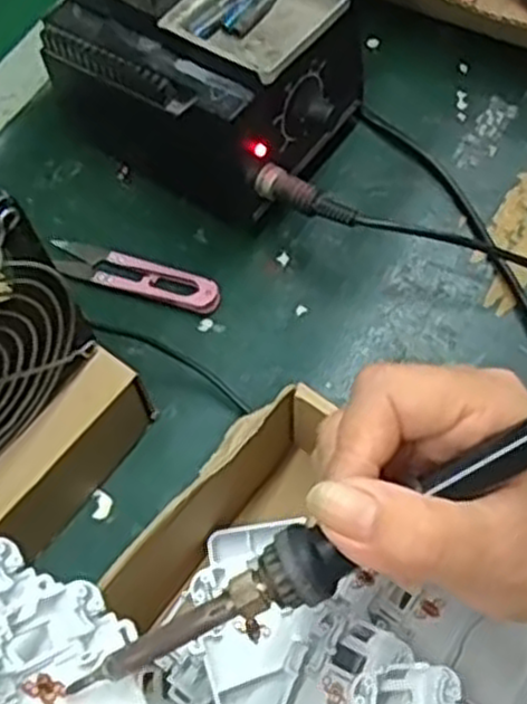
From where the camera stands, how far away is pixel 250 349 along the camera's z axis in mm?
449

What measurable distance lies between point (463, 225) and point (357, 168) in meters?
0.075

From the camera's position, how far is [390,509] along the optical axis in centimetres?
22.6

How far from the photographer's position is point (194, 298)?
45.8 cm

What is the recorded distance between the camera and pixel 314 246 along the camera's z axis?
478 mm

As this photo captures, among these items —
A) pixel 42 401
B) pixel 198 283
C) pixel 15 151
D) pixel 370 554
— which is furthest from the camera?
pixel 15 151

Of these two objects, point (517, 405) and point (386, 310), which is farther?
point (386, 310)

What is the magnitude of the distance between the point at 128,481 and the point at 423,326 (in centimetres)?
17.5

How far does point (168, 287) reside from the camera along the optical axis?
46.4 cm

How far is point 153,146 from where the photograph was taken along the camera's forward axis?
0.511 meters

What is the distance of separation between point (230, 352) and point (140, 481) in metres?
0.082

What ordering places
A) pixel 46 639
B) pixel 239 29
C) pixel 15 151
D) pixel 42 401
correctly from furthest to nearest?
pixel 15 151, pixel 239 29, pixel 42 401, pixel 46 639

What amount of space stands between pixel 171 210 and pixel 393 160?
13.8cm

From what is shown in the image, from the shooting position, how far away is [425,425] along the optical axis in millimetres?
241

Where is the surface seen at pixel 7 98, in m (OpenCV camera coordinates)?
(-0.161, -0.160, 0.535)

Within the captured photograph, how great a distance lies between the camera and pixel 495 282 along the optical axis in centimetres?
46.0

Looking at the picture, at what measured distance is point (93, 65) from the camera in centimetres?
44.8

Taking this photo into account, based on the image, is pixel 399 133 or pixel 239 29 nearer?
pixel 239 29

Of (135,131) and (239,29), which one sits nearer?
(239,29)

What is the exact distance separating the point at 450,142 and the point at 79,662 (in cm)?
37.4

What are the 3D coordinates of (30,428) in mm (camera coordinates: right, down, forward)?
(-103, 34, 377)

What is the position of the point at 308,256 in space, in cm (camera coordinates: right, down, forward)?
(2.6, -5.5, 47.7)
